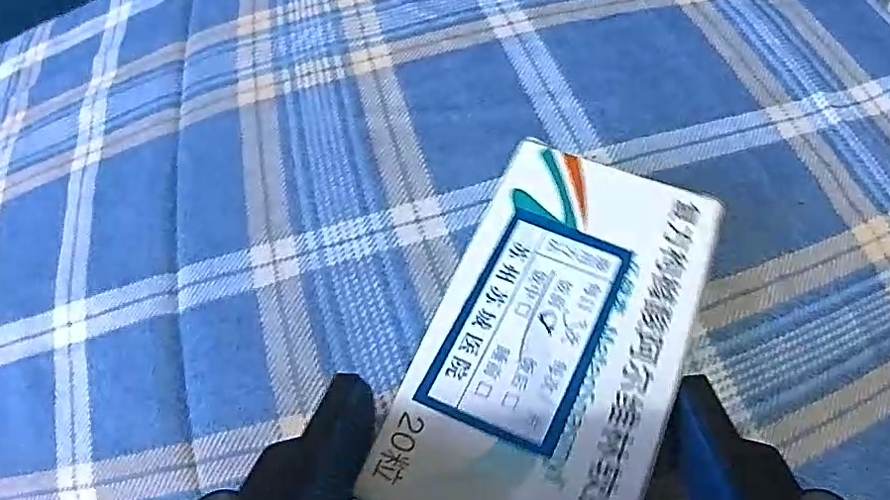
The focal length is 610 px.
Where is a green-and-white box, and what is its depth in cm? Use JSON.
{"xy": [526, 419], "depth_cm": 10.9}
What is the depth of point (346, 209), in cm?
15.7
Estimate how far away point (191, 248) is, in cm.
15.0
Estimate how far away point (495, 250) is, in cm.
12.8
